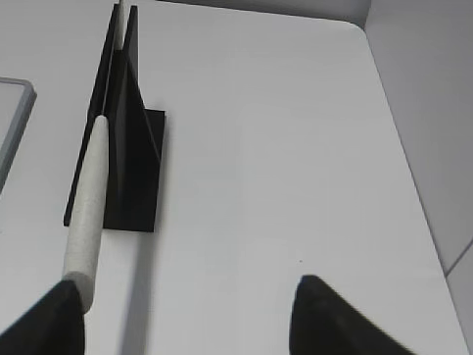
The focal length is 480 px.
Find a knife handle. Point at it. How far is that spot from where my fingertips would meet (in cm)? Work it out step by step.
Where the fingertips would meet: pixel (191, 318), depth: about 12.1 cm
Knife handle: pixel (88, 211), depth: about 27.3 cm
Forward = object depth - fingertip depth = 27.3 - 12.1 = 15.2 cm
Right of the fingertips: about -6.0 cm
Down from the fingertips: about -2.9 cm
Total distance = sqrt(forward^2 + right^2 + down^2) = sqrt(15.2^2 + (-6.0)^2 + (-2.9)^2) = 16.6 cm
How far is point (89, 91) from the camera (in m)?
0.515
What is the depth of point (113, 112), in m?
0.333
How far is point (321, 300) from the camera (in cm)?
10.4
